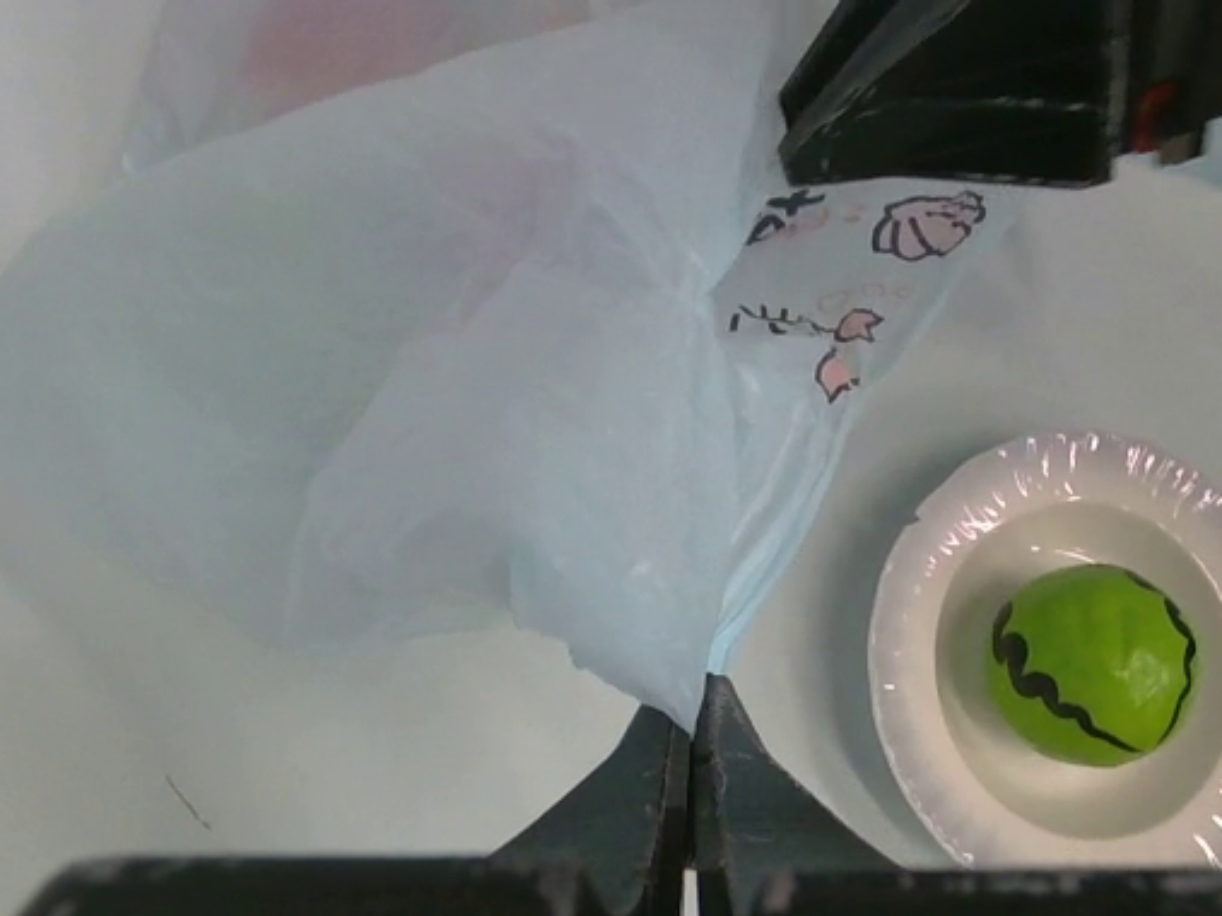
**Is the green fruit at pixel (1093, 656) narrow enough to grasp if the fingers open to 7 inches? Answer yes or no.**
Yes.

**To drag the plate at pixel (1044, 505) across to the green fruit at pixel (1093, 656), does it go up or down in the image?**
Down.

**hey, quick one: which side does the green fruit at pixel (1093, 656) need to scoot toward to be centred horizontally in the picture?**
Left.

